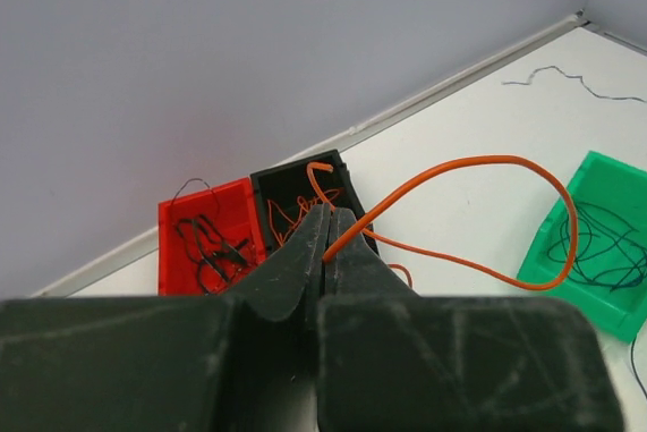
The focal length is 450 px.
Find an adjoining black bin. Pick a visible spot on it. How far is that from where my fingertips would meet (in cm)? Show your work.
Where the fingertips would meet: at (332, 214), depth: about 14.9 cm
Adjoining black bin: at (280, 185), depth: about 58.7 cm
Forward = object depth - fingertip depth = 58.7 - 14.9 = 43.8 cm
Right of the fingertips: about -8.6 cm
Down from the fingertips: about 0.9 cm
Straight-line distance = sqrt(forward^2 + right^2 + down^2) = sqrt(43.8^2 + (-8.6)^2 + 0.9^2) = 44.6 cm
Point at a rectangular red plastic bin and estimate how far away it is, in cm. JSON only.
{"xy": [235, 216], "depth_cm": 59.4}
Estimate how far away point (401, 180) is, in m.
0.638
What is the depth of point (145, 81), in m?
0.516
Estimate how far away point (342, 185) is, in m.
0.556
